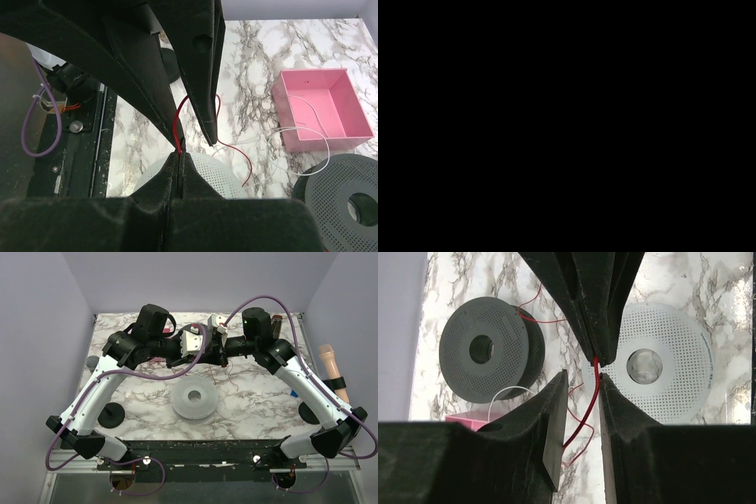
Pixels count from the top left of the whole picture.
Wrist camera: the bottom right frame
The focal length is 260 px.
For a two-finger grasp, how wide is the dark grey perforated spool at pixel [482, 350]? 20.7 cm
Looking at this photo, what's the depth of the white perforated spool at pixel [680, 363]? 38.8 cm
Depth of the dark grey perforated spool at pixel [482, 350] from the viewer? 52.6 cm
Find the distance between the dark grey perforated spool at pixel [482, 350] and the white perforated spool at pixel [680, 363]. 37.8 cm
